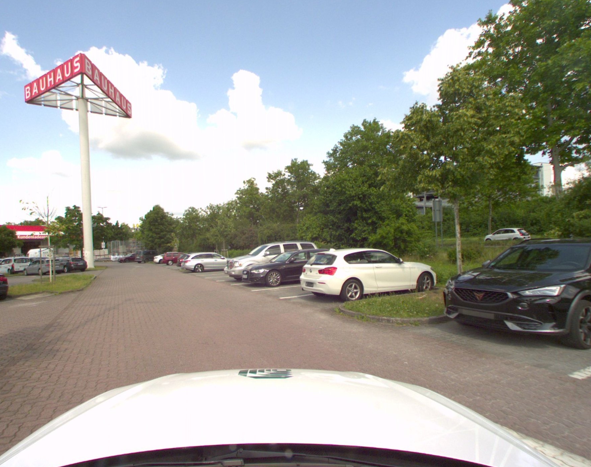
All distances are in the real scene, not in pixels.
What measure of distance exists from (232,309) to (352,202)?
13.1 metres

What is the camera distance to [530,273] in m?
5.38

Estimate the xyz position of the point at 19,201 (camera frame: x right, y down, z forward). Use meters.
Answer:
(-13.14, -1.50, 14.12)

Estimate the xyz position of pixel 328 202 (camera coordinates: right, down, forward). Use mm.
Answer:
(2102, -2086, 22677)

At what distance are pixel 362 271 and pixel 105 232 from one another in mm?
35612

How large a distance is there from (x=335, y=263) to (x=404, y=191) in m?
2.67

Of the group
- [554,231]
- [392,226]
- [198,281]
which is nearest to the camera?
[554,231]

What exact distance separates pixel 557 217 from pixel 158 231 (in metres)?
54.6

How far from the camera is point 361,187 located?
67.4ft

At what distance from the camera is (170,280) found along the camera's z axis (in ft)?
57.3

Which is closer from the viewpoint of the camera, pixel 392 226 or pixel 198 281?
pixel 198 281

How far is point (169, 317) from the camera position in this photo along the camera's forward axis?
7.27m

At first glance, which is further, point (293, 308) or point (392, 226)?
point (392, 226)

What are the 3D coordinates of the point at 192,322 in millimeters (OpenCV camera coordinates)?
(-2272, 1916, 6772)

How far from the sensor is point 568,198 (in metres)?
12.8

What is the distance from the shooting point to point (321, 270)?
29.2 ft

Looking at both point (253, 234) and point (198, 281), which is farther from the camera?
point (253, 234)

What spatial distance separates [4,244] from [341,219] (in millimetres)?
29634

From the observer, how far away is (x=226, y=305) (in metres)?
8.88

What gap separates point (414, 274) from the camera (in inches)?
392

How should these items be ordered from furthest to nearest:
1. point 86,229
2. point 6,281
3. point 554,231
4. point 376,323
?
point 86,229 > point 554,231 > point 6,281 > point 376,323

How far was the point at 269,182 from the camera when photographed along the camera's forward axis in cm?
4532

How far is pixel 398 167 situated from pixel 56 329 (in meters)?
8.85
